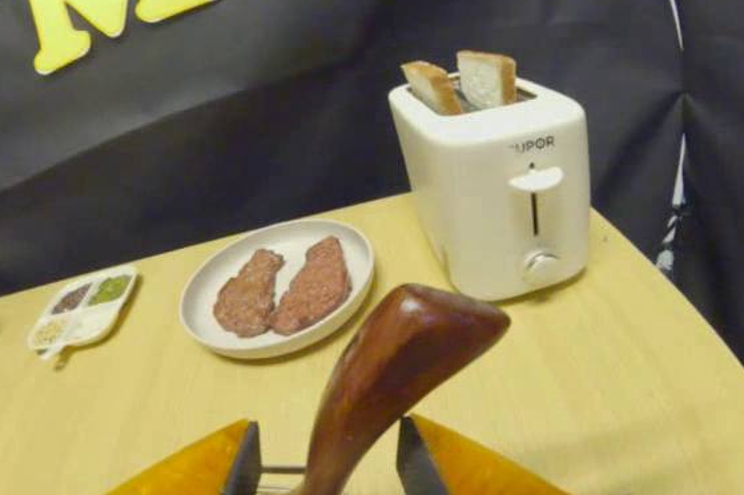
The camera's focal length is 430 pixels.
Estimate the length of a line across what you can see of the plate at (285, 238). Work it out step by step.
Actual span ≈ 20.3 cm
Edge pixels: (181, 322), (373, 258)
Apparent span = √((373 - 181)² + (322 - 258)²) = 202 px
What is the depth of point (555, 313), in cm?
29.5
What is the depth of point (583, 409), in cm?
21.7
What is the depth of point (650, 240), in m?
0.69
